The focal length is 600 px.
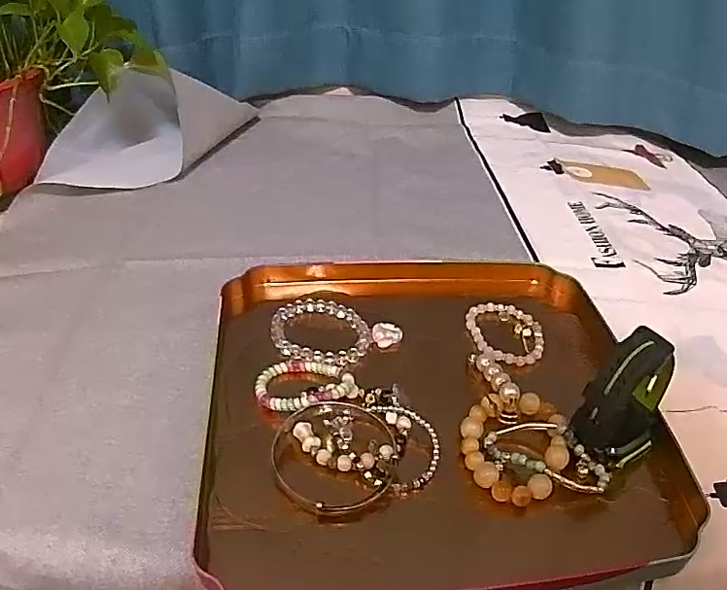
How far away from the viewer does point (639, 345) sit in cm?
28.5

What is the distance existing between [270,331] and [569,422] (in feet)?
0.639

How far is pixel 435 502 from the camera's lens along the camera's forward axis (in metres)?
0.281

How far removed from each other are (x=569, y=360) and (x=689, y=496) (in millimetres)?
126

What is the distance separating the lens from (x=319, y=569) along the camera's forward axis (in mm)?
249

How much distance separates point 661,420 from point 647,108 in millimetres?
585

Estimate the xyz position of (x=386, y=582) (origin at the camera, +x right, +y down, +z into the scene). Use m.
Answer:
(0.012, 0.126, 0.244)

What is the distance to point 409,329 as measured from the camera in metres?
0.394

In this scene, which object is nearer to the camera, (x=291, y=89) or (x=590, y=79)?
(x=590, y=79)

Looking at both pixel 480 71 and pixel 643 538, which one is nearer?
pixel 643 538

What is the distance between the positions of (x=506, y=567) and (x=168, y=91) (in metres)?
0.609

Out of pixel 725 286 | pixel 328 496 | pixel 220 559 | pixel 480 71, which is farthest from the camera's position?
pixel 480 71

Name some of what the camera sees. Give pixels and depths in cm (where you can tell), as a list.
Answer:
- shallow copper-coloured tray (450, 553): 25.7 cm
- large amber bead bracelet (510, 454)
- pastel bead bracelet (299, 386)
- grey cloth (59, 390): 34.0 cm
- stag (712, 252): 52.6 cm
- heart charm (388, 336): 38.0 cm

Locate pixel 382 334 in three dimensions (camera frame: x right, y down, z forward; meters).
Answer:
(0.012, 0.025, 0.381)

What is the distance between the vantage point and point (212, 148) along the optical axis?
66.3 centimetres

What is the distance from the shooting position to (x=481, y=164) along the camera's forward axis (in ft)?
2.127

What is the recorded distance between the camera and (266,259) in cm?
46.9

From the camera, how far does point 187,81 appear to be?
61.9 centimetres
